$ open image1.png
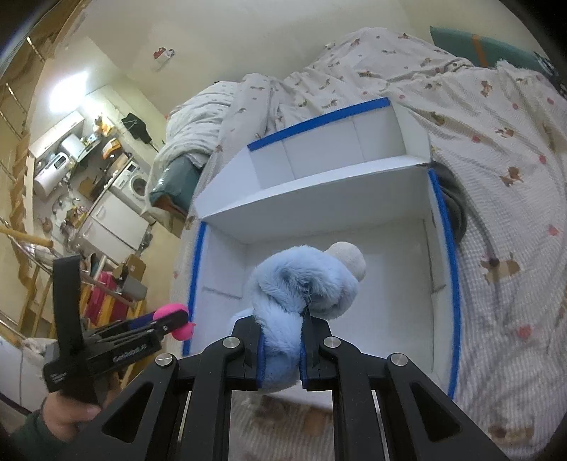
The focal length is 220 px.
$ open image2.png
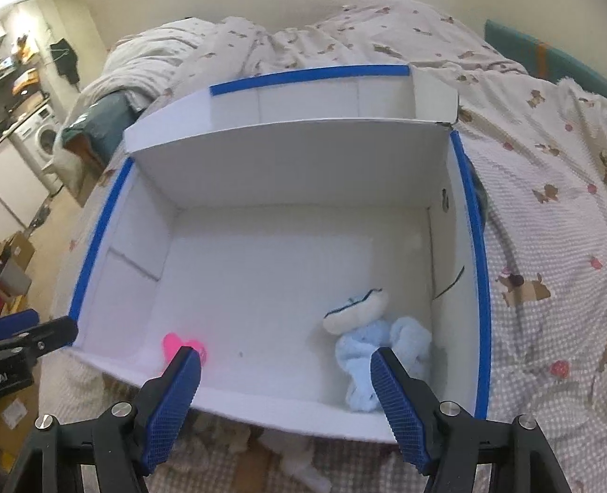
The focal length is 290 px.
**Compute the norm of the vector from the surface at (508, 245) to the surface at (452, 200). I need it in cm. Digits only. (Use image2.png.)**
14

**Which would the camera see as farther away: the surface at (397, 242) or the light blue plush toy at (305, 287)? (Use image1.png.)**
surface at (397, 242)

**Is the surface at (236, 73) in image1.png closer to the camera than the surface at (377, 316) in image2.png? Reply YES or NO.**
NO.

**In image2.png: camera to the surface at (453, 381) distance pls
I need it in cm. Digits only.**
18

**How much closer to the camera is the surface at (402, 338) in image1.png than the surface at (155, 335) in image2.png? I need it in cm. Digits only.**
6

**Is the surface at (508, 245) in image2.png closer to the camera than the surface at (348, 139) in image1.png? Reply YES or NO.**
YES.

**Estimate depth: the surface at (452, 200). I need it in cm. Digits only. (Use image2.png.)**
23

